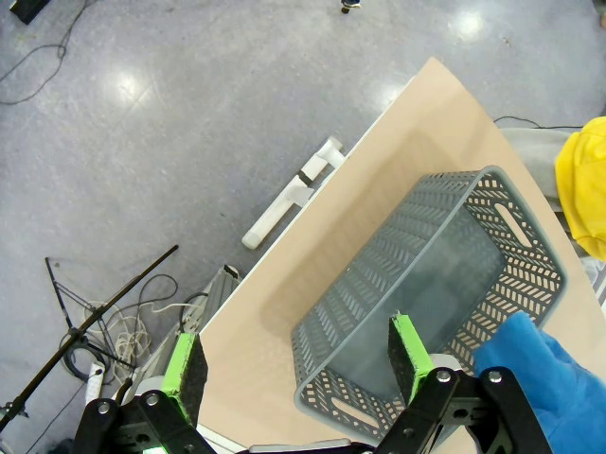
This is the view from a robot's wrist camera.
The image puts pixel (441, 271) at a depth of 0.433 m.
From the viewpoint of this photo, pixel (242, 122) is 1.190 m away.
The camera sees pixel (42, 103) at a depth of 1.023 m.
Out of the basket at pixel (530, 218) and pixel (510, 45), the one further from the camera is pixel (510, 45).
